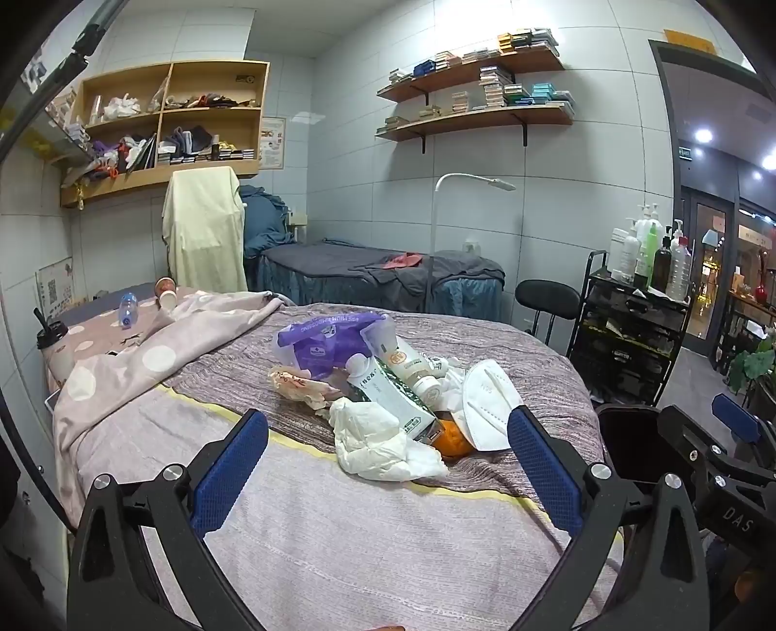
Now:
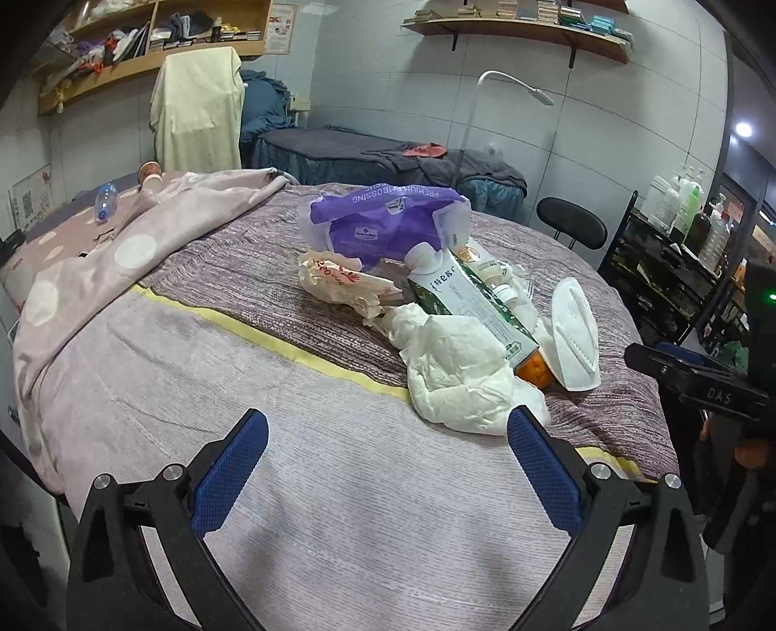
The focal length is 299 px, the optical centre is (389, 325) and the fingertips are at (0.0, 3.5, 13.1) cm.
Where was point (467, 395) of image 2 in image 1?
[367, 453]
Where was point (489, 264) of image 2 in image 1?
[414, 362]
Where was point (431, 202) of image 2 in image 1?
[358, 324]
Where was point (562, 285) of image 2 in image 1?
[476, 367]
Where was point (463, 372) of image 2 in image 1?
[366, 438]
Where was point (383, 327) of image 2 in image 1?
[328, 416]
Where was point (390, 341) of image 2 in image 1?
[329, 424]
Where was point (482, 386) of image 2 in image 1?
[380, 447]
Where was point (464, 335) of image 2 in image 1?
[365, 414]
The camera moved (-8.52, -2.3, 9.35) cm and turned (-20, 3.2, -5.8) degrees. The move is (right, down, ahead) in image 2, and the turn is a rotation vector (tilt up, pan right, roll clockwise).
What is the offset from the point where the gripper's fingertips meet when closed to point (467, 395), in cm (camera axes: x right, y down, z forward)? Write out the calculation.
In image 1: (367, 453)
Lens distortion: small
With the camera's turn undone = (367, 453) rotated by (20, -3.2, 5.8) degrees = (346, 339)
Parallax in x = 346 - 467 = -121 px
Pixels from centre = 346 - 389 = -43 px
Depth = (focal length * move right - pixels from centre * move ahead) / parallax = (299 * (-8.52) - (-43) * 9.35) / (-121) = (-2547.48 - (-402.05)) / (-121) = -2145.43 / (-121) = 17.7 cm
Right of the camera ≈ 4.8 cm
Down from the camera ≈ 4.3 cm
From the fingertips = (right, down, depth) - fingertips = (4.8, 4.3, 17.7) - (0.0, 3.5, 13.1) = (4.8, 0.8, 4.6) cm
If I closed now, would that point be between the fingertips? no
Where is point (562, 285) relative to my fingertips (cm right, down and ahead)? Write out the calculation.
In image 1: (476, 367)
Lens distortion: too large to triangulate
Depth ≈ 25.1 cm
Right of the camera ≈ 16.6 cm
Down from the camera ≈ -3.9 cm
From the fingertips = (right, down, depth) - fingertips = (16.6, -3.9, 25.1) - (0.0, 3.5, 13.1) = (16.6, -7.4, 12.0) cm
If I closed now, would that point be between the fingertips? no
